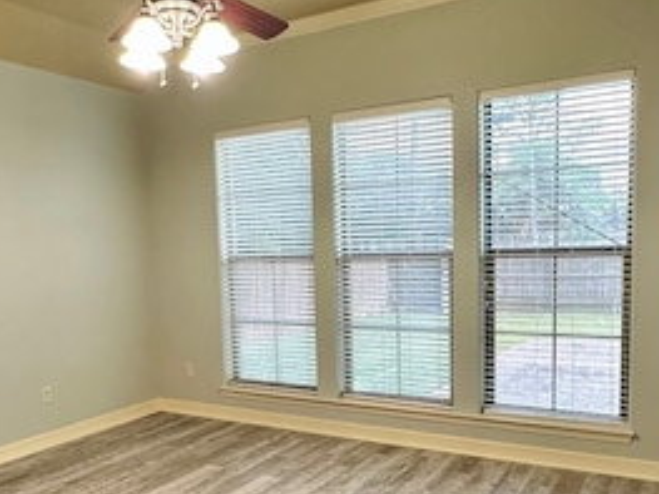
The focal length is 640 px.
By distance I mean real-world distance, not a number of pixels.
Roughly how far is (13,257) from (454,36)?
3.31m

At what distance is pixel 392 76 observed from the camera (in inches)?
173

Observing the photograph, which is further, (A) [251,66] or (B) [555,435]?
(A) [251,66]

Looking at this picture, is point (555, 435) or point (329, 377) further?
point (329, 377)

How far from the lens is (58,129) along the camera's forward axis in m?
4.79

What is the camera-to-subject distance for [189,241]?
17.6 feet

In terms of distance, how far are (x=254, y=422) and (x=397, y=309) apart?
1.54 metres

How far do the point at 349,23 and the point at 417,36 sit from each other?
51 cm

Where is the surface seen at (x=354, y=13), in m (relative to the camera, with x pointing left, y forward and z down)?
(-0.15, 4.50, -1.53)

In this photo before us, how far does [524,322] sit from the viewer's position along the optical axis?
13.1 feet

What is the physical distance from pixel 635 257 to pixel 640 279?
13cm

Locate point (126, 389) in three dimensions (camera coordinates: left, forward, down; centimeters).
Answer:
(173, 520, 122)

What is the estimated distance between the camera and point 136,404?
17.4ft

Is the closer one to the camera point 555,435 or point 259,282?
point 555,435

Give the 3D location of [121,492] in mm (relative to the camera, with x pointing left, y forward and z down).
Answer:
(1231, 3559, 1454)

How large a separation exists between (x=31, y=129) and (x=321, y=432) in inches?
120

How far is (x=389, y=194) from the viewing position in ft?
14.6

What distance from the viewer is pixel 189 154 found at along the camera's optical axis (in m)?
5.31

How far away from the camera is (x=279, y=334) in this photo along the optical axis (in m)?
4.97

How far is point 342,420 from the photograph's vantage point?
15.2 ft

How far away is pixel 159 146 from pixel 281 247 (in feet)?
4.87
